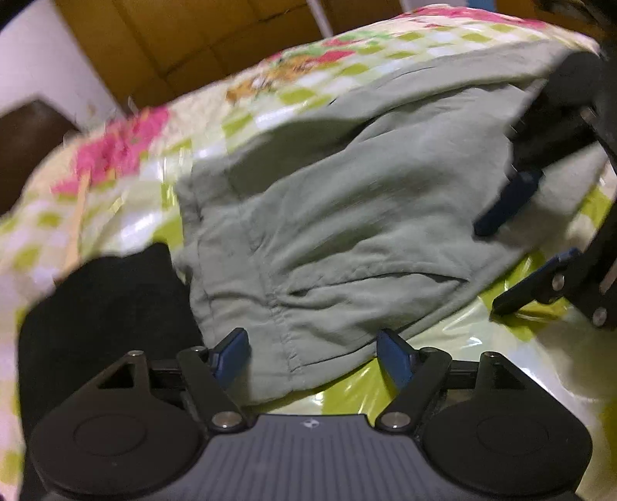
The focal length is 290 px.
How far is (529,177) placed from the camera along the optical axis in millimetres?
111

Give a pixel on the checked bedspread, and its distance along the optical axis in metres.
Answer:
(351, 393), 0.129 metres

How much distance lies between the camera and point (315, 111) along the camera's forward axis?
8.78 inches

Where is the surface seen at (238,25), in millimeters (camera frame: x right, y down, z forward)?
(-517, -1725, 1475)

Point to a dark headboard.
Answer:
[27, 146]

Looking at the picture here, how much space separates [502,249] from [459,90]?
0.562ft

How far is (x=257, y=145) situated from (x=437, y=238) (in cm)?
16.0

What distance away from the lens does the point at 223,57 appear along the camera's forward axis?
1630 mm

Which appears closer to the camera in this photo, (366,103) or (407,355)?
(407,355)

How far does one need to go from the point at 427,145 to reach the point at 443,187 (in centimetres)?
3.9

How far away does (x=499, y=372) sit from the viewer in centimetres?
7.7

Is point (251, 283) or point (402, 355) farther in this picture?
point (251, 283)

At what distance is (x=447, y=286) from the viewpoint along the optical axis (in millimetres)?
139

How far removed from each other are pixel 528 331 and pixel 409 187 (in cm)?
11.5

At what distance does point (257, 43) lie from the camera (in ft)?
5.334

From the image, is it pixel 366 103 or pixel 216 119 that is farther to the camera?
pixel 216 119

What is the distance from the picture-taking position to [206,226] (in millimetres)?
212

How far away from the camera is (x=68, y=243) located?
34.2cm

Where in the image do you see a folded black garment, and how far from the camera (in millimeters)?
(100, 308), 169 millimeters

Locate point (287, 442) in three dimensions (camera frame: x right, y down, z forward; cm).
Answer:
(-0.4, 3.6, 5.0)
